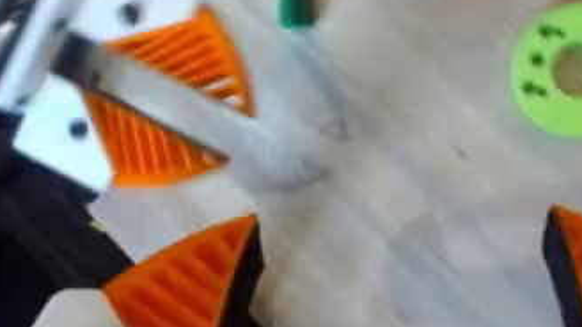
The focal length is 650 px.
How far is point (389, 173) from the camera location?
0.46m

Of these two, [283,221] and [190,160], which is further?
[283,221]

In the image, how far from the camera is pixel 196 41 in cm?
31.8

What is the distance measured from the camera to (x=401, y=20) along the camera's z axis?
46.0 centimetres

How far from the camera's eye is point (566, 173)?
42.4cm

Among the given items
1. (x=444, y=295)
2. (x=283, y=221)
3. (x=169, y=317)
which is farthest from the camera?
(x=283, y=221)

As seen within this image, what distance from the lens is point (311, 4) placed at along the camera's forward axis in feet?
1.55

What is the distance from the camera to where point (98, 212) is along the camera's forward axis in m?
0.53

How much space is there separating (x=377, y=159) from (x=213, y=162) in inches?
6.65

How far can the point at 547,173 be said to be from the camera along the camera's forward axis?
42.8 centimetres

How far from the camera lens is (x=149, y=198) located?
522mm

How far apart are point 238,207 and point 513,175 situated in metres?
0.20

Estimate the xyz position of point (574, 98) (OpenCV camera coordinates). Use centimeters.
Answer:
(18.4, -4.3, 40.5)

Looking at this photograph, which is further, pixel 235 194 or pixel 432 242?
pixel 235 194

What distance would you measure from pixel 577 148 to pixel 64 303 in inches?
14.19

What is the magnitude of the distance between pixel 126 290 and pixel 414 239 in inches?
12.44

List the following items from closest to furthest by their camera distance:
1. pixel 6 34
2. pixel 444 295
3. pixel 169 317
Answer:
1. pixel 169 317
2. pixel 6 34
3. pixel 444 295

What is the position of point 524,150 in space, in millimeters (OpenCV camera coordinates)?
(161, -10, 433)

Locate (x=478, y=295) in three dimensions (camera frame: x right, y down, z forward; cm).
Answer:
(13.2, 9.4, 44.3)

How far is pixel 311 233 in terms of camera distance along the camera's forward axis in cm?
48.2

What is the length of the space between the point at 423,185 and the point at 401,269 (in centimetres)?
6.3

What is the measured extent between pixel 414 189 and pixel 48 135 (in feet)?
0.79

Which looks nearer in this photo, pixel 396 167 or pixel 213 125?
pixel 396 167
